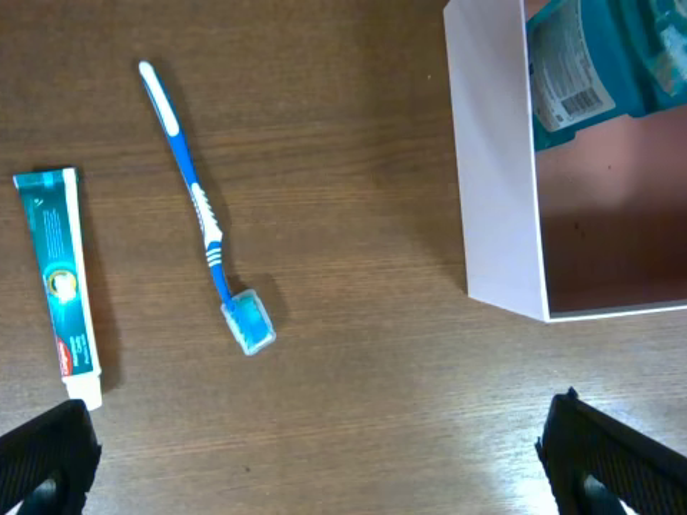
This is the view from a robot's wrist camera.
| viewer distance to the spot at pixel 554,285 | 12.5 inches |
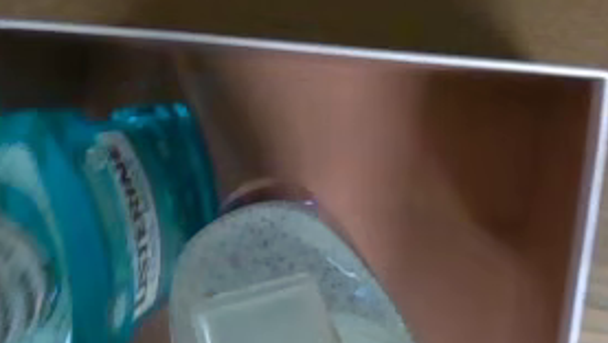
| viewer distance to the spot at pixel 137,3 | 11.9 inches |
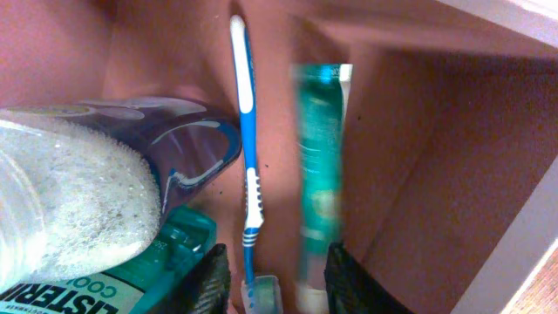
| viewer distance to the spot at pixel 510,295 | 2.9 inches |
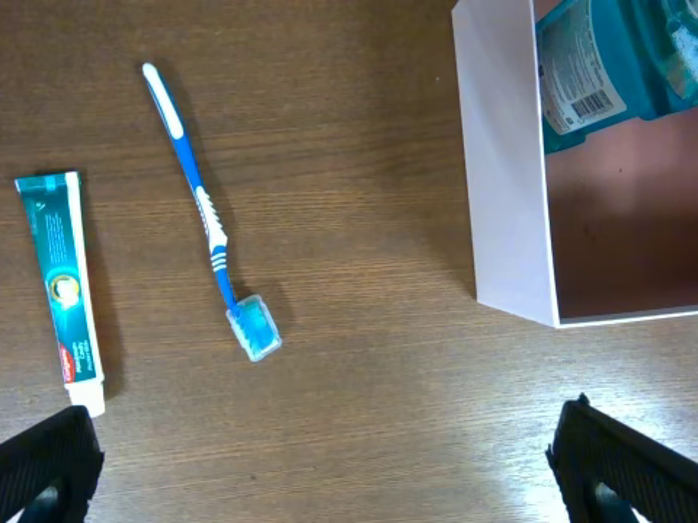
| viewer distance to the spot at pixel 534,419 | 12.7 inches |
